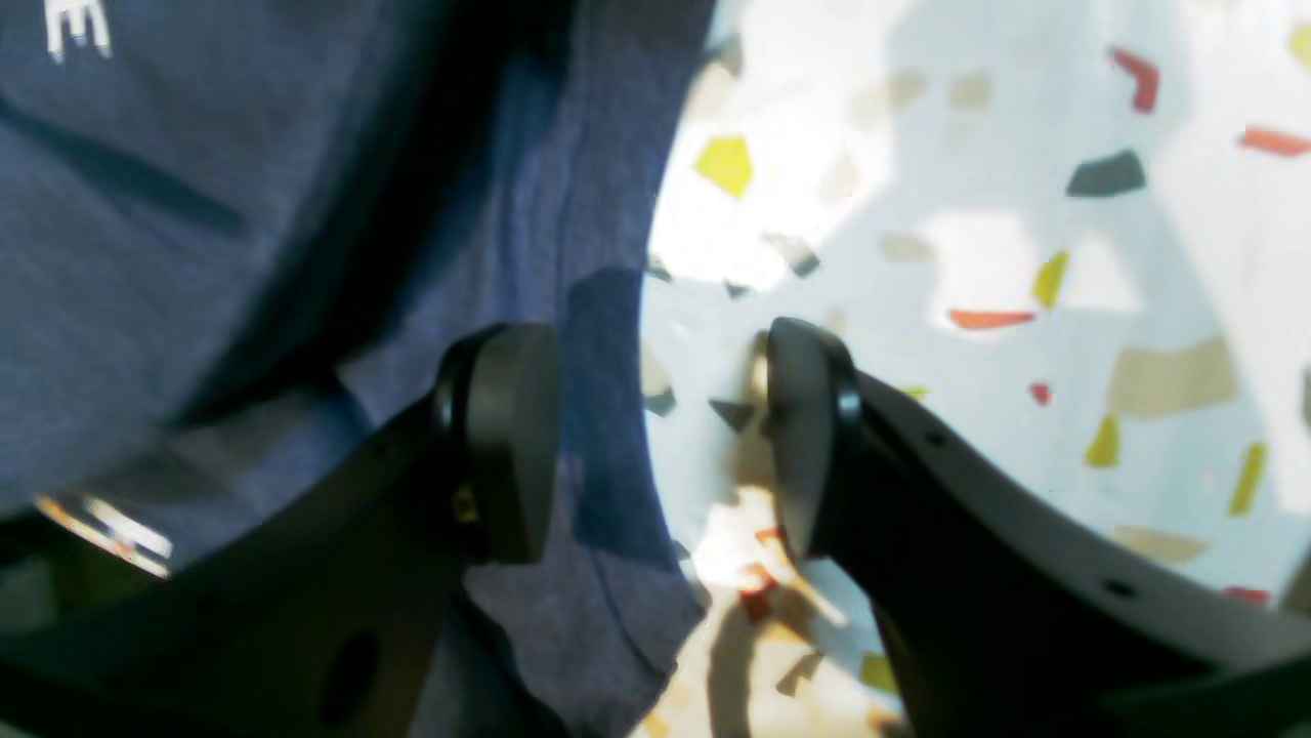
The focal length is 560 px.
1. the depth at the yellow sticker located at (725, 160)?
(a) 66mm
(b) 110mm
b
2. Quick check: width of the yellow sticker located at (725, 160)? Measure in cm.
1.1cm
